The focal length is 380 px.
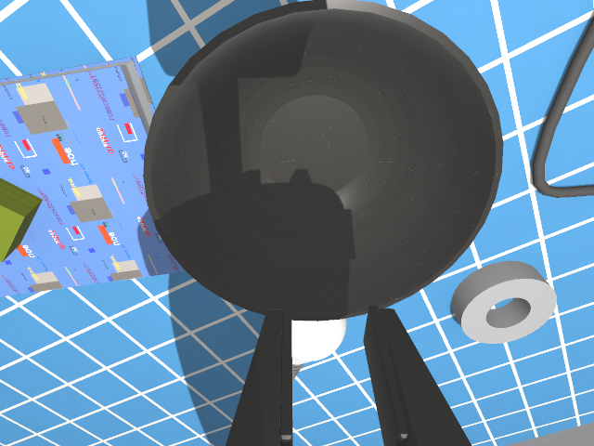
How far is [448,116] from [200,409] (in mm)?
340

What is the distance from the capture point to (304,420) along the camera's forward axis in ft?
1.255

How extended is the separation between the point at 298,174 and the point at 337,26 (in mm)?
88

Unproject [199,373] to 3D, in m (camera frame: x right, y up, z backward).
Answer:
(-0.087, -0.133, -0.333)

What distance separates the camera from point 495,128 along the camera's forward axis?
0.151m

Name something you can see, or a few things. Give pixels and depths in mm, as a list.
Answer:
- block [15, 216]: 190 mm
- bowl [323, 159]: 219 mm
- book [80, 177]: 199 mm

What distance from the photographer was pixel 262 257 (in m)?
0.223

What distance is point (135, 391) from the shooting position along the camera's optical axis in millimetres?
344

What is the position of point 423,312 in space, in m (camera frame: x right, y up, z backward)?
(0.101, -0.072, -0.300)

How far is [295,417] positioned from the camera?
1.244 ft

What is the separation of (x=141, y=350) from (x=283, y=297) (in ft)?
0.554

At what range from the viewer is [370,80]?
188 millimetres

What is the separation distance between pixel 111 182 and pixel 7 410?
0.303 meters

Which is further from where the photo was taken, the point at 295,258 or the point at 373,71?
the point at 295,258

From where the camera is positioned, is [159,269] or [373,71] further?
[159,269]

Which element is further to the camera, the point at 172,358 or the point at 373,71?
the point at 172,358

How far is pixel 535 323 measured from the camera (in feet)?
0.932

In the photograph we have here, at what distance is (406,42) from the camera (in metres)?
0.151
